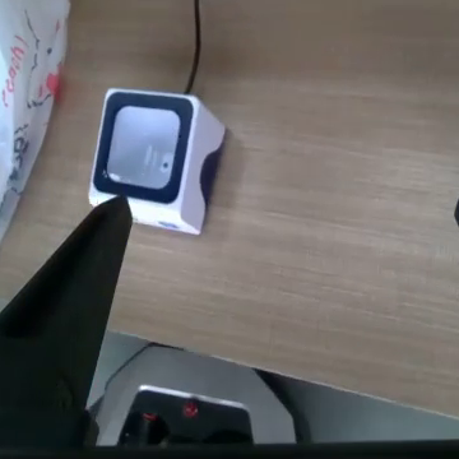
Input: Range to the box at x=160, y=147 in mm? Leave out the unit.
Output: 353
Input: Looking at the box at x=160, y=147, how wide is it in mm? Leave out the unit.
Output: 105
